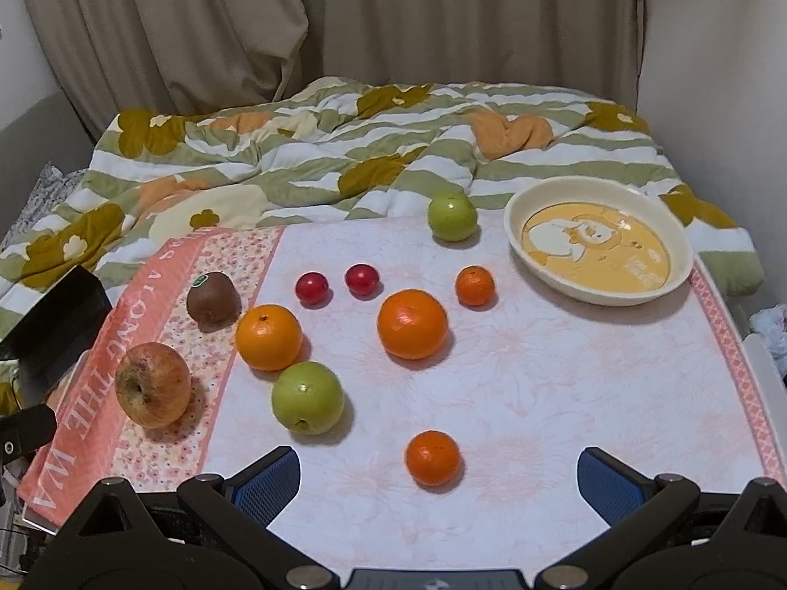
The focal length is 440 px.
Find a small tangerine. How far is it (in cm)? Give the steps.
Pixel: (432, 457)
Edge pixels: (417, 435), (449, 484)
Size in pixels = √((449 - 417)² + (484 - 435)²) = 59 px
Actual size ≈ 3.9 cm
Distance = focal length × actual size / size in pixels = 440 × 3.9 / 59 = 29.1 cm
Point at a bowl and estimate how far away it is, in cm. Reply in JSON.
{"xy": [687, 263], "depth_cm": 37.6}
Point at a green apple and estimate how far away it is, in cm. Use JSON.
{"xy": [308, 397], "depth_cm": 29.6}
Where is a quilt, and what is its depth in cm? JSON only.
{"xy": [324, 158], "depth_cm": 91.5}
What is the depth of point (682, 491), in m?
0.079
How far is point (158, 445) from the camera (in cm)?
32.1
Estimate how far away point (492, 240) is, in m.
0.452
